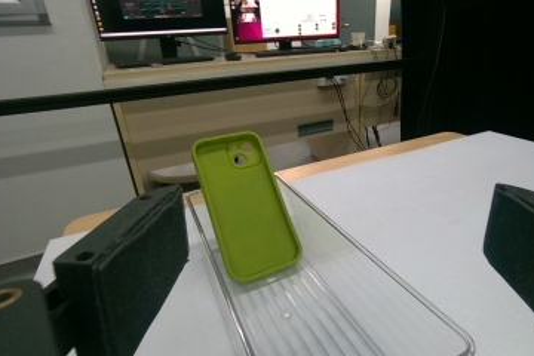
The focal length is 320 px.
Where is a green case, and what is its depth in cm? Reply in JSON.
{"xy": [252, 226], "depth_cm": 32.1}
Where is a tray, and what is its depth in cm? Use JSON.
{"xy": [333, 307], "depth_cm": 27.2}
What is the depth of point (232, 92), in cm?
145.3
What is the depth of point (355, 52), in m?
1.62
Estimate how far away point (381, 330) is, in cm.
23.7
